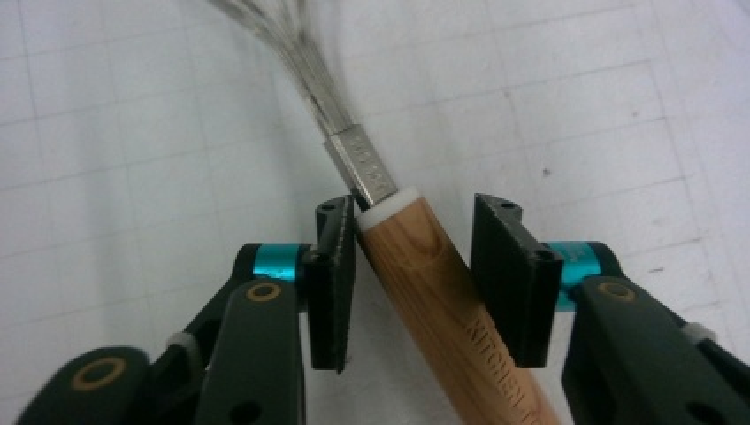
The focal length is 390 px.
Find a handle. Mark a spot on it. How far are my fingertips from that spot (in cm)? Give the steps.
Where the fingertips would meet: pixel (404, 234), depth ≈ 11.2 cm
Handle: pixel (492, 392), depth ≈ 8.3 cm
Ahead = object depth - fingertip depth = 8.3 - 11.2 = -2.9 cm
Right of the fingertips ≈ 1.7 cm
Down from the fingertips ≈ 3.3 cm
Distance = √(ahead² + right² + down²) = √((-2.9)² + 1.7² + 3.3²) = 4.7 cm
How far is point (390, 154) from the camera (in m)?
0.116
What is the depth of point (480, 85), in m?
0.119
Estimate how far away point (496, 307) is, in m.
0.080
